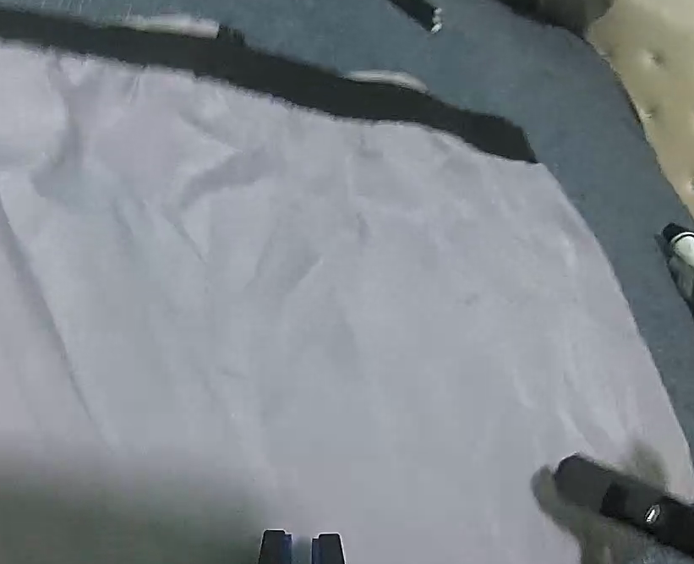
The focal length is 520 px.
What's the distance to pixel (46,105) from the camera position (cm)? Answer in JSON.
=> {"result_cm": 17}
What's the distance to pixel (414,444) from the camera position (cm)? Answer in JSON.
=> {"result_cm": 19}
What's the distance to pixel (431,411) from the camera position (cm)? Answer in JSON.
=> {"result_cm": 20}
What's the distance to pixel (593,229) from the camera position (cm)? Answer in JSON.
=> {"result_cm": 53}
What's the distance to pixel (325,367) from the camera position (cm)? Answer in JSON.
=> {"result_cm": 18}
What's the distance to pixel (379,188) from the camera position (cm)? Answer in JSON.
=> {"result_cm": 26}
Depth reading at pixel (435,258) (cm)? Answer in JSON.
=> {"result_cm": 26}
